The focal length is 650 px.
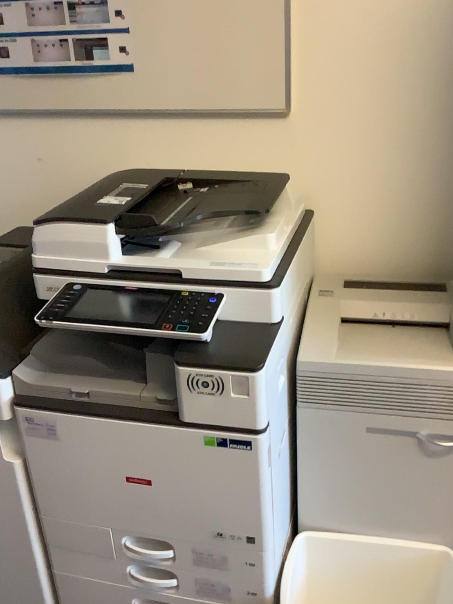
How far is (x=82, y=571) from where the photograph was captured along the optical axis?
1.67 metres

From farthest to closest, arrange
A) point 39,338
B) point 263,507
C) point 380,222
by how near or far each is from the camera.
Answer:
point 380,222 → point 39,338 → point 263,507

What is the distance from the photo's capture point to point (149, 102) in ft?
5.81

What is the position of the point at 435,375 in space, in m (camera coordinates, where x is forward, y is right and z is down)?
(1.41, 0.45, 0.16)

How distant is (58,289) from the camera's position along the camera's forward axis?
1.47 meters

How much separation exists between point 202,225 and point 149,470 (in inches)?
23.1

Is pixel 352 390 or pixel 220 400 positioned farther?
pixel 352 390

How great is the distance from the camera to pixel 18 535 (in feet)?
5.48

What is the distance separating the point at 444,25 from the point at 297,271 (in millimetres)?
690

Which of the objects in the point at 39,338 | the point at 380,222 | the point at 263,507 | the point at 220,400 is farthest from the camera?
the point at 380,222

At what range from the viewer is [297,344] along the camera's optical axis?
5.02 ft

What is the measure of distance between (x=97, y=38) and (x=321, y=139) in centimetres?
65

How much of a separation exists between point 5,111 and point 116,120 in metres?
0.34

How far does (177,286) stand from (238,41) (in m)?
0.69

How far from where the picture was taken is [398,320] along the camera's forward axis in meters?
1.58

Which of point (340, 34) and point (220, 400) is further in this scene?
point (340, 34)

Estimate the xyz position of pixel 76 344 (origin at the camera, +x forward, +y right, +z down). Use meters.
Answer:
(1.55, -0.35, 0.10)

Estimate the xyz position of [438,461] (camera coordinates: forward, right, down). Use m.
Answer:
(1.52, 0.49, 0.37)

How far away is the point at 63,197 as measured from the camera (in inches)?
77.0

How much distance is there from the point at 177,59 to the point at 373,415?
1031 mm

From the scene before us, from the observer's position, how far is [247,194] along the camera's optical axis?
5.69ft

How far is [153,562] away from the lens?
1.58 meters
